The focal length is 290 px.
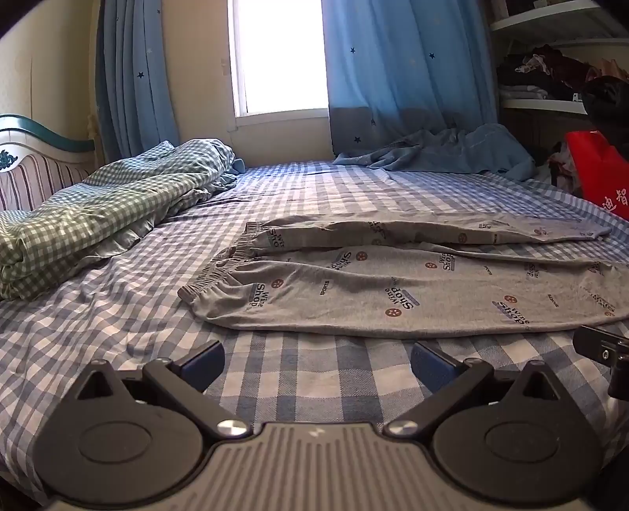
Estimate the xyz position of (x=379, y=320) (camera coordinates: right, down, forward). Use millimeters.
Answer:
(61, 49, 285)

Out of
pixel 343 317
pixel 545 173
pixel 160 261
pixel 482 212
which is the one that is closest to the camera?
pixel 343 317

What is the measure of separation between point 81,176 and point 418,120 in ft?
6.09

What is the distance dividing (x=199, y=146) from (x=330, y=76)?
2.603ft

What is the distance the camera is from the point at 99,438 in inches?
1.71

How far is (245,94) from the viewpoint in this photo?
4.372ft

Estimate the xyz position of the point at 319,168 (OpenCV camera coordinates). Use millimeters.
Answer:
(5, -458, 1230)

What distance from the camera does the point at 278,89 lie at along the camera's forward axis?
1.33 metres

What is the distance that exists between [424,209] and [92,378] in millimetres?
663

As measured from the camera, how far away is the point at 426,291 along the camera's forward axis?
0.33 metres

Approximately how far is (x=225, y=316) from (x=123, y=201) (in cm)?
51.2

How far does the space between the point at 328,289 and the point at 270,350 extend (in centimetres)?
12.0

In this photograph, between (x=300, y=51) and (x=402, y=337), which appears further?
(x=300, y=51)

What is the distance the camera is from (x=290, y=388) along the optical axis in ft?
0.69

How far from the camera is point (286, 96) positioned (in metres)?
1.35

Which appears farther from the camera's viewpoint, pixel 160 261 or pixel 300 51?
pixel 300 51

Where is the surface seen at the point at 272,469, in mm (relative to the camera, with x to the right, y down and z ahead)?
(-9, 38, 46)

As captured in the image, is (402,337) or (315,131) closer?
(402,337)

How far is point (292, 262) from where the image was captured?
38.2 centimetres

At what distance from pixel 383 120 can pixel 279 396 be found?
151.5 cm

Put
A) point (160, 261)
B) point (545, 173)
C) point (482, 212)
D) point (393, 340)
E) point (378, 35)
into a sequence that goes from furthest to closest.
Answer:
point (378, 35), point (545, 173), point (482, 212), point (160, 261), point (393, 340)

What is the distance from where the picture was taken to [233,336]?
0.27 metres

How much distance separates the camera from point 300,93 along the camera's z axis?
1.34m
